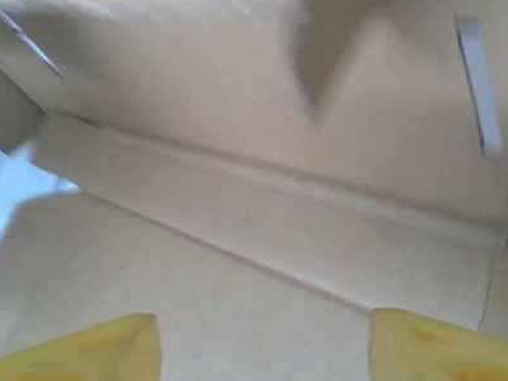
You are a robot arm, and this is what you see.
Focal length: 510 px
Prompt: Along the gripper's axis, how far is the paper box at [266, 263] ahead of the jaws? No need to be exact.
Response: 13 centimeters

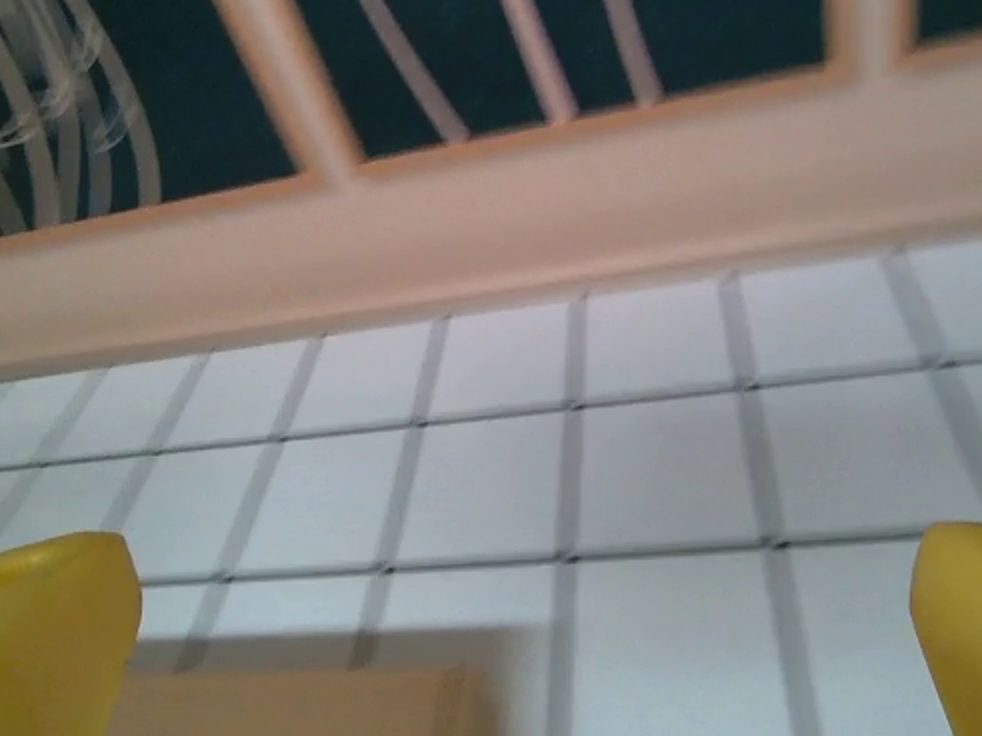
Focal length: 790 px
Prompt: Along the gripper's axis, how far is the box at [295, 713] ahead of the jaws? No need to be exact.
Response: 17 centimeters

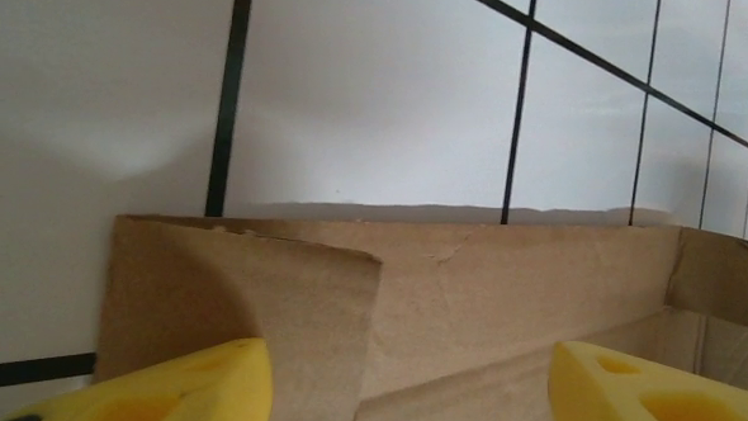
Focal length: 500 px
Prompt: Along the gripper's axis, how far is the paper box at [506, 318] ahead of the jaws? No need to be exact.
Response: 7 centimeters

